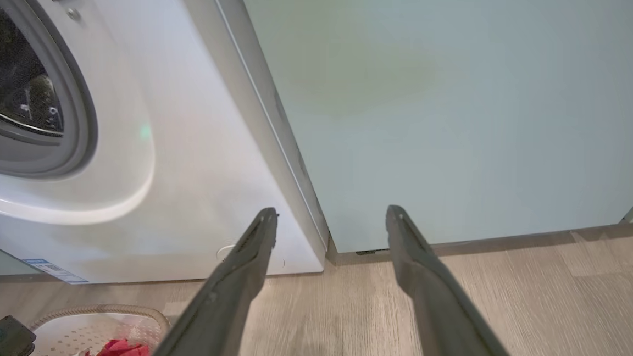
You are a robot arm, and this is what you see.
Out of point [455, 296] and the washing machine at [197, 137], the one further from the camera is the washing machine at [197, 137].
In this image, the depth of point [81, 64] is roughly 9.1 inches.
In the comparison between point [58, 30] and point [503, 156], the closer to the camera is point [58, 30].
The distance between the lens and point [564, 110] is 8.8 inches.
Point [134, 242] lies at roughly 16.8 inches from the camera.
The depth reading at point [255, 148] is 10.5 inches.
